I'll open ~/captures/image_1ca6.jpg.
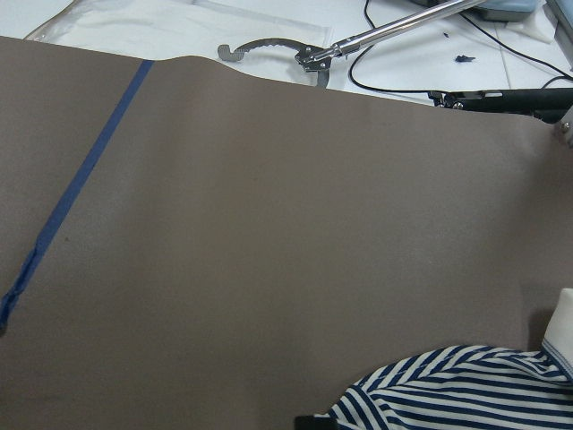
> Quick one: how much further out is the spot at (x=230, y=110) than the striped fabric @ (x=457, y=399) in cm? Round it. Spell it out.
Twelve centimetres.
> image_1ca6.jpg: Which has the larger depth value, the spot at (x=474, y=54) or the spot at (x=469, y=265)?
The spot at (x=474, y=54).
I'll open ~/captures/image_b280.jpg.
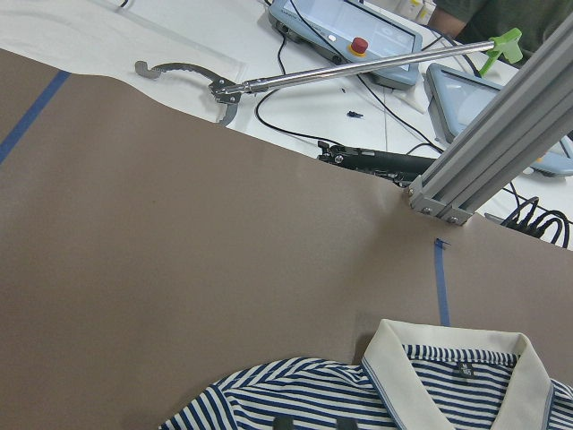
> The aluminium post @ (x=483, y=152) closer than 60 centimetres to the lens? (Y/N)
Y.
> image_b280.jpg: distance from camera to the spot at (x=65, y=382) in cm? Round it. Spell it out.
Twenty-five centimetres.
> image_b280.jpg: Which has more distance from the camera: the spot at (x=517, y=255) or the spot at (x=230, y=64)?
The spot at (x=230, y=64).
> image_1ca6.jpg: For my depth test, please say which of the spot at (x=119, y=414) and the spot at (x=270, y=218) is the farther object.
The spot at (x=270, y=218).
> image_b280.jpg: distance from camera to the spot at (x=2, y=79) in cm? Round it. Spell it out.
Thirty-seven centimetres.
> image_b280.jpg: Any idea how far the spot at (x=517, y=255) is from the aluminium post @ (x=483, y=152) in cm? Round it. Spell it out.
Sixteen centimetres.
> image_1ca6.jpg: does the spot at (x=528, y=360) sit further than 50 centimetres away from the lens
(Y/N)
N.
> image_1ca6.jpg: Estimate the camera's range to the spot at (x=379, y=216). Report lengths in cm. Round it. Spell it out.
Thirty centimetres.
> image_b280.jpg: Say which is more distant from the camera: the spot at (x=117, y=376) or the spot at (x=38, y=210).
The spot at (x=38, y=210).
